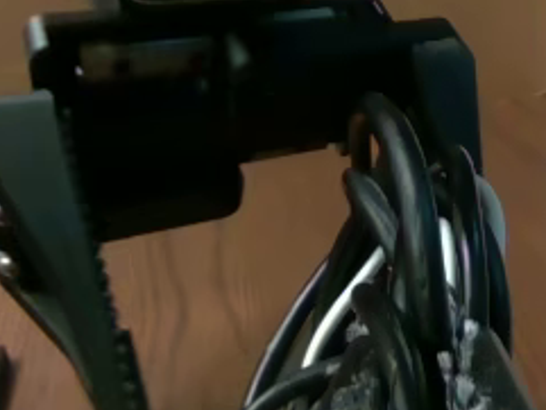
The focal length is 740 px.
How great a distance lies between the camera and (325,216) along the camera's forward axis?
86.9 cm

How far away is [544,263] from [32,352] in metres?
0.492

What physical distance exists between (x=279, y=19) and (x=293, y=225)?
663mm

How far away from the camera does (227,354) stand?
26.94 inches

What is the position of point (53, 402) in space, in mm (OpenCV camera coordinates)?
(-178, 163, 677)

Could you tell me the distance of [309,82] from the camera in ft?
0.683

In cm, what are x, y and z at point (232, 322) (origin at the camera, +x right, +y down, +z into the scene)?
(-3.4, 10.9, 72.3)

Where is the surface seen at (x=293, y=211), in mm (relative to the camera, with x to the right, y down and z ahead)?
(28, 7, 894)

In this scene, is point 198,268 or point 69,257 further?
point 198,268

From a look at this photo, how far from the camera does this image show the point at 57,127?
0.573 ft

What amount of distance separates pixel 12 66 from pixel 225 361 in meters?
0.520

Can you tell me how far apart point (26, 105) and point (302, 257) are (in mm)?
640

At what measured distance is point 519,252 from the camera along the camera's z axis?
0.726m

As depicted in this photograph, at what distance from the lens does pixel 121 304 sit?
31.00 inches

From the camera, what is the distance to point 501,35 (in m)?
1.029

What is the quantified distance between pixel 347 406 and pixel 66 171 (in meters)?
0.111

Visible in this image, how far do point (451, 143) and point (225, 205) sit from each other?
7.4cm

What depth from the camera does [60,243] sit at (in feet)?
0.553

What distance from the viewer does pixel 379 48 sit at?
0.207 meters
